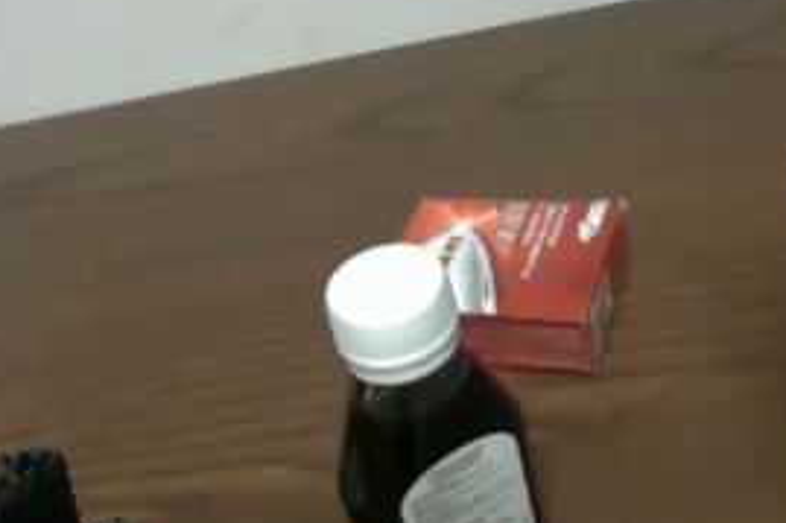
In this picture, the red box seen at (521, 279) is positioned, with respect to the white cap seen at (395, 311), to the right.
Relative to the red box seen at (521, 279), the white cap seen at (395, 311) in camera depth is closer.
